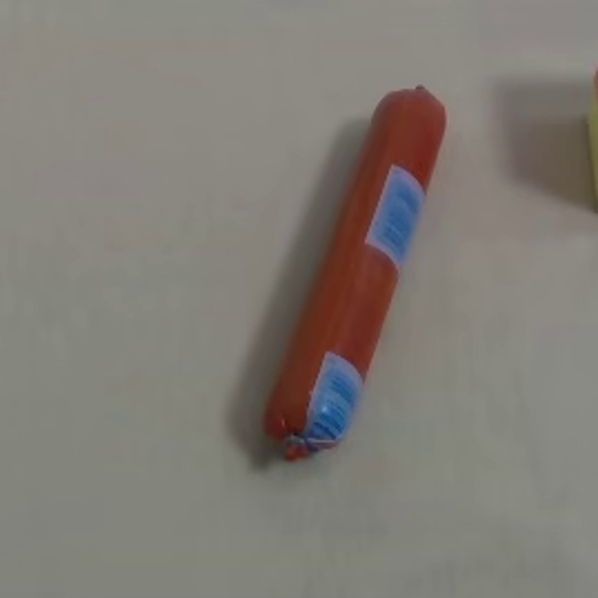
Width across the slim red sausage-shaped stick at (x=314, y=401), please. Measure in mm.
Looks like 25 millimetres.
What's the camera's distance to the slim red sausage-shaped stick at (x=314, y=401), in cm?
The slim red sausage-shaped stick at (x=314, y=401) sits about 41.7 centimetres away.
